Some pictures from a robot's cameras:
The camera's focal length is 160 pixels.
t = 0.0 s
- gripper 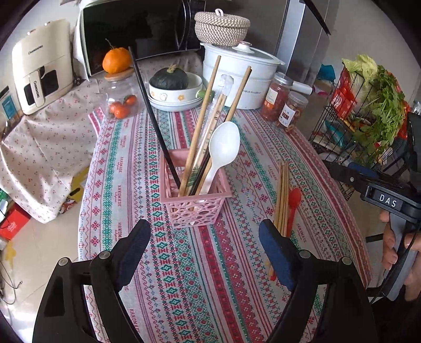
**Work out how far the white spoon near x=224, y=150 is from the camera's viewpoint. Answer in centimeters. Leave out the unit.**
18.3

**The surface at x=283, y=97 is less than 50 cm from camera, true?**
yes

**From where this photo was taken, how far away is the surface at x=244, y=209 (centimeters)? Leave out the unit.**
27.6

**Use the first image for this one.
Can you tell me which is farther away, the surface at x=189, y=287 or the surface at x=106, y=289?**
surface at x=189, y=287

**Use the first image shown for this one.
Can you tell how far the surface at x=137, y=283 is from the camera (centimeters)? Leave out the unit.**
18.5

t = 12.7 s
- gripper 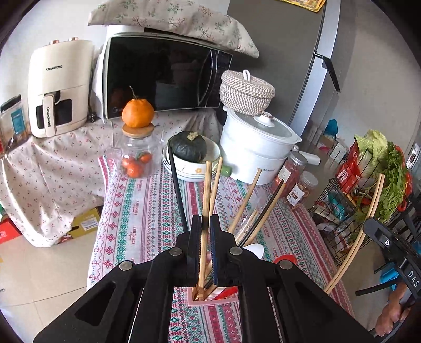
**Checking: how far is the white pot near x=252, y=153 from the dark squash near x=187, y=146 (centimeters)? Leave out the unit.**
17.0

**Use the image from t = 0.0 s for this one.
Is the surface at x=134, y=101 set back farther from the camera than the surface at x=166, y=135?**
yes

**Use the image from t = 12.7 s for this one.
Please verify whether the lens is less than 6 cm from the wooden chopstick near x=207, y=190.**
no

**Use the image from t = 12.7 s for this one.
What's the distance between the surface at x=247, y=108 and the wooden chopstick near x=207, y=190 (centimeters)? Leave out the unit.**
37.4

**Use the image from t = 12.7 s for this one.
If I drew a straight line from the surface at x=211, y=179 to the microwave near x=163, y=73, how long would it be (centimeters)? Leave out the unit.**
43.3

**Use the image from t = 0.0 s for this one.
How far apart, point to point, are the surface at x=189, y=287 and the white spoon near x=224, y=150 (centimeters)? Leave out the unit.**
19.3

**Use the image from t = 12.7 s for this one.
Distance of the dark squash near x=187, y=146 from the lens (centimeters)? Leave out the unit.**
39.9

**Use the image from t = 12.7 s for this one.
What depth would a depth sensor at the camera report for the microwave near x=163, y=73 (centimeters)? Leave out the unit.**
40.8

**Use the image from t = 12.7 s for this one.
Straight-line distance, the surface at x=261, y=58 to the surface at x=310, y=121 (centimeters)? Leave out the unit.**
36.8

